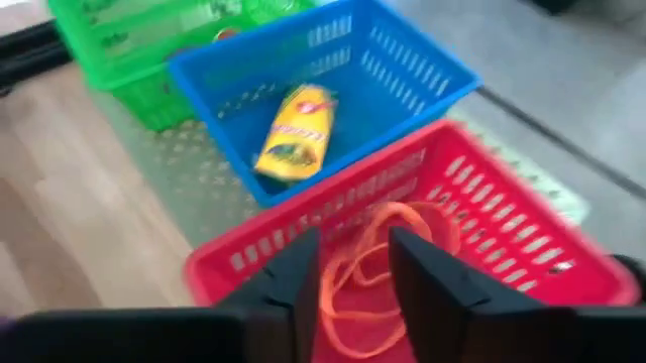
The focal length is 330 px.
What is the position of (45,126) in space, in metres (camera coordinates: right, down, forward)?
(-0.342, -0.065, 0.387)

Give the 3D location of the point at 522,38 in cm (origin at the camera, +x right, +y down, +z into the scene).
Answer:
(100.9, -74.8, 169.9)

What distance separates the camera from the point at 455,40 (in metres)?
1.649

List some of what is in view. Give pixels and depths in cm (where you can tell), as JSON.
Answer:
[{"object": "blue mesh plastic basket", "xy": [405, 70]}, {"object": "red mesh plastic basket", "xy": [474, 218]}, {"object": "small yellow crayon box", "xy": [294, 131], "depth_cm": 19.7}]

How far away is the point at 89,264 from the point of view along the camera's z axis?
1.010ft

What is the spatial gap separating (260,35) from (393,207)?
13.3cm

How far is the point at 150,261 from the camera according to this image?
1.029 ft

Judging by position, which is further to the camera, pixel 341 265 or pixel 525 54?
pixel 525 54

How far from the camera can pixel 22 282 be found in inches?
11.62

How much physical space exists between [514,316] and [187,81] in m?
0.180

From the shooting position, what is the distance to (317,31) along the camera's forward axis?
0.749 feet

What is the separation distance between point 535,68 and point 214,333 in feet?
6.312

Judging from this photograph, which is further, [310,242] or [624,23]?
[624,23]

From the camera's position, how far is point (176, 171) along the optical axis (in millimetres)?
211

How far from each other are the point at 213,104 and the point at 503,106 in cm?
149.9

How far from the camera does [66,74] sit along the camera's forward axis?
0.433 m

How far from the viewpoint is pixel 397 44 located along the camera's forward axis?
0.226m

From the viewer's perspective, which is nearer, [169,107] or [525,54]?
[169,107]
